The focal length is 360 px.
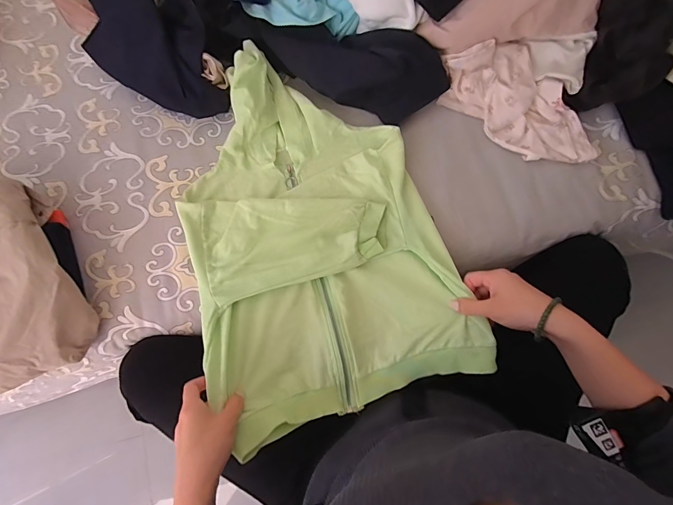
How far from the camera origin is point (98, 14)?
566 mm

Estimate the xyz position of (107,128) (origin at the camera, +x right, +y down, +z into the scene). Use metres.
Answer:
(-0.384, -0.208, 0.600)

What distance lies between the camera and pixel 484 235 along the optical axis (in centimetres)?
55.3

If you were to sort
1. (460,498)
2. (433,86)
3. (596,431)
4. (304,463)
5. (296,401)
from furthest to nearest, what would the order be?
1. (433,86)
2. (304,463)
3. (296,401)
4. (596,431)
5. (460,498)

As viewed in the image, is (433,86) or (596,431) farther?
(433,86)

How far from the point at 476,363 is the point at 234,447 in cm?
31.1

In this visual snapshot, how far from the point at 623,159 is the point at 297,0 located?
22.21 inches

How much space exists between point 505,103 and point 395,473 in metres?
0.544

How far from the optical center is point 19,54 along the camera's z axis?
641 mm

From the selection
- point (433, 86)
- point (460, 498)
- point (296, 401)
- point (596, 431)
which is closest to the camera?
point (460, 498)

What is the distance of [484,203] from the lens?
555mm

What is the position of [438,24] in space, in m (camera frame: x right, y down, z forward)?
(0.152, -0.340, 0.532)

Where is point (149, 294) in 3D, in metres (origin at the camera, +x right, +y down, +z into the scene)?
(-0.278, 0.062, 0.533)

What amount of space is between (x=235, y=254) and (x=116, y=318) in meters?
0.200

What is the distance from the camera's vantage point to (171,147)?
1.943 feet

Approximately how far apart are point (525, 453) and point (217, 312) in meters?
0.394

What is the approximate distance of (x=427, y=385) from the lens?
1.683 ft

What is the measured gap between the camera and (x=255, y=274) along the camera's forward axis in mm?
522

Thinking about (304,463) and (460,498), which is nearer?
(460,498)

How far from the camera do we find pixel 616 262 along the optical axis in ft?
1.753

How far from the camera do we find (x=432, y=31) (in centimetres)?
54.0

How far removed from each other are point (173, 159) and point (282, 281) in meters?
0.276
